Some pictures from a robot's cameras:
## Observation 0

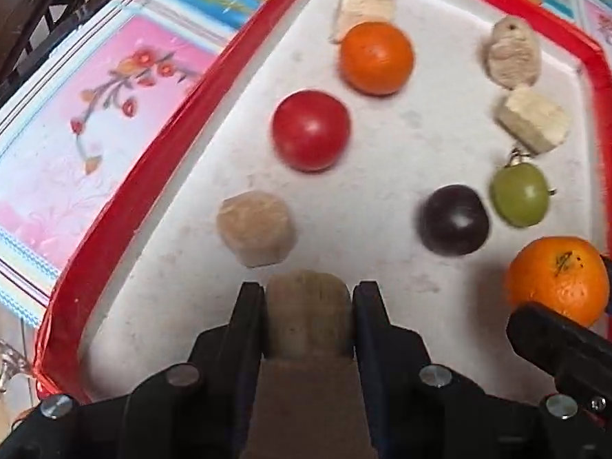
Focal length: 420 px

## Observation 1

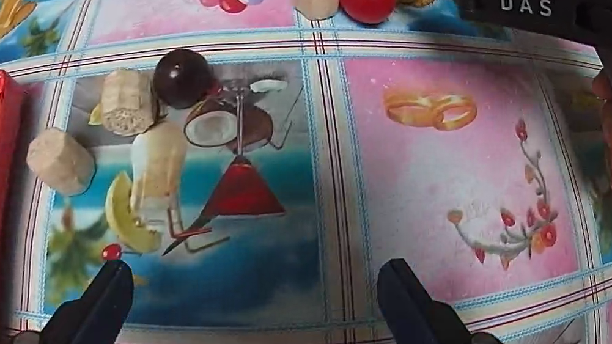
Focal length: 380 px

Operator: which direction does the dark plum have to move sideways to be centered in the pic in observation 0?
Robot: left
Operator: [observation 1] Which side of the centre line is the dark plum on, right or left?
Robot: left
